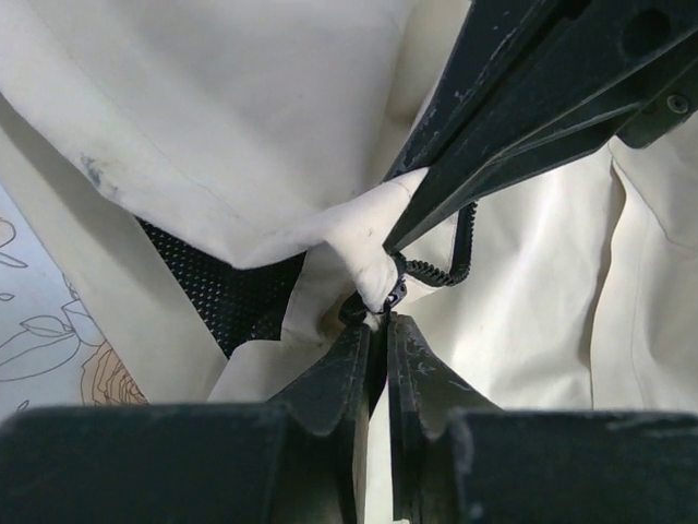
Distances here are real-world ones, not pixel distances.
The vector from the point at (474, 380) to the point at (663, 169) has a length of 20.8 centimeters.
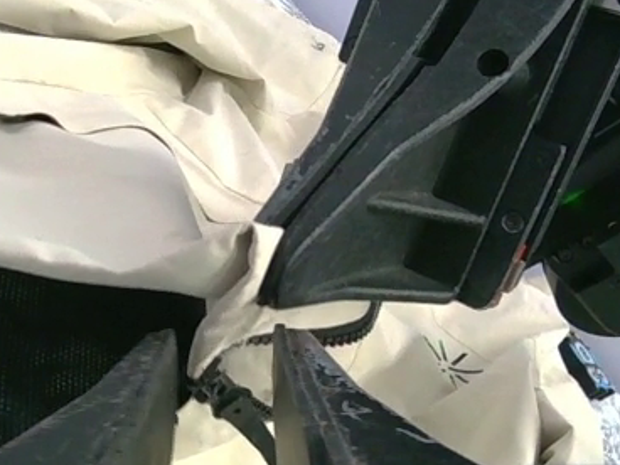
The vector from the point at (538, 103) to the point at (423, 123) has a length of 3.8 centimeters.
